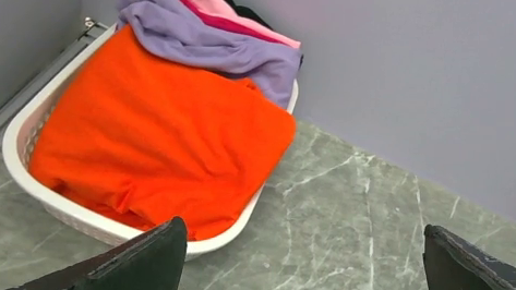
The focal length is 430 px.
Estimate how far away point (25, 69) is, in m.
0.547
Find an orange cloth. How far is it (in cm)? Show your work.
Location: (151, 140)
Endpoints: (62, 97), (261, 185)
Size in pixels = √((261 - 62)² + (185 - 97)²) = 218 px
Physical size ≈ 21.7 cm
Depth = focal length × physical size / size in pixels = 430 × 21.7 / 218 = 42.8 cm
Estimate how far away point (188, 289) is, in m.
0.465
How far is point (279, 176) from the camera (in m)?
0.613
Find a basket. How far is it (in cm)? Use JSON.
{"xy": [22, 132], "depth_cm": 39.5}
